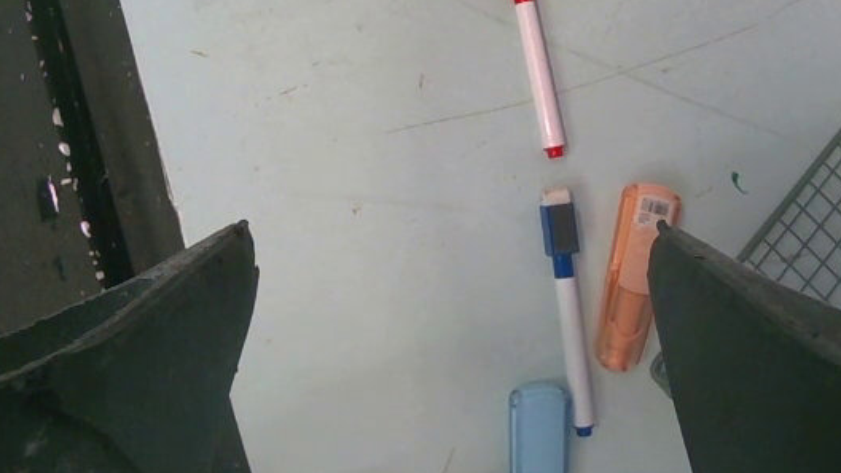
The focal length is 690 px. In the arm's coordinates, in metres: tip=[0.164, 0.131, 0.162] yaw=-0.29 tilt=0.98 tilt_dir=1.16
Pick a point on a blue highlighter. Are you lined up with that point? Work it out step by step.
Blue highlighter: at (539, 400)
Going straight down, the gripper lands at: (386, 226)
Gap right in the picture ≈ 0.066 m
Gap up in the picture ≈ -0.075 m
Picture right, in the arm's axes = (cos(yaw), sin(yaw)) = (cos(-0.29), sin(-0.29)) = (0.958, -0.286)
Picture up, in the arm's axes = (-sin(yaw), cos(yaw)) = (0.286, 0.958)
Move = gap right × picture right + gap up × picture up = 0.066 × (0.958, -0.286) + (-0.075) × (0.286, 0.958) = (0.042, -0.091) m
New position = tip + move = (0.164, 0.131) + (0.042, -0.091) = (0.206, 0.040) m
Length of the move = √(0.042² + (-0.091)²) = 0.100 m
Lined up (within 0.02 m)? 0.100 ≥ 0.02, so no
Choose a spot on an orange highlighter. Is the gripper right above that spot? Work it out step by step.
Orange highlighter: at (623, 300)
Going straight down, the gripper lands at: (386, 226)
Gap right in the picture ≈ 0.105 m
Gap up in the picture ≈ -0.032 m
Picture right, in the arm's axes = (cos(yaw), sin(yaw)) = (cos(-0.29), sin(-0.29)) = (0.958, -0.286)
Picture up, in the arm's axes = (-sin(yaw), cos(yaw)) = (0.286, 0.958)
Move = gap right × picture right + gap up × picture up = 0.105 × (0.958, -0.286) + (-0.032) × (0.286, 0.958) = (0.091, -0.061) m
New position = tip + move = (0.164, 0.131) + (0.091, -0.061) = (0.255, 0.070) m
Length of the move = √(0.091² + (-0.061)²) = 0.110 m
Lined up (within 0.02 m)? 0.110 ≥ 0.02, so no
